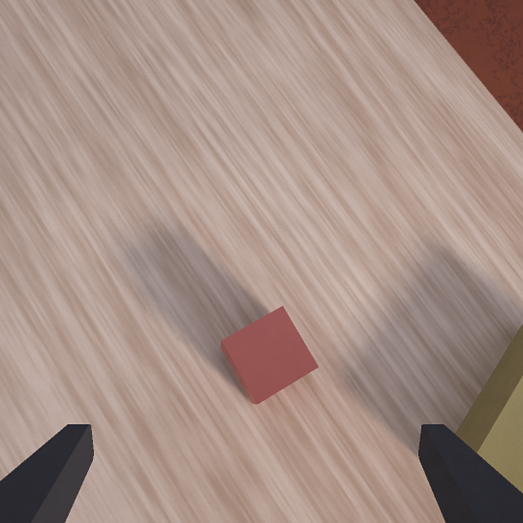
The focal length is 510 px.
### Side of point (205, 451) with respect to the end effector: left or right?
Left

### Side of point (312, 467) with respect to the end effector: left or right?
Right

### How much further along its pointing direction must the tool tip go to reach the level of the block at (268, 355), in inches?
3.4 in

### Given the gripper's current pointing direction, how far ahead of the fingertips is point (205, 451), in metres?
0.088 m

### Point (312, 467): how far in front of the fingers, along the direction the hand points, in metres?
0.088 m

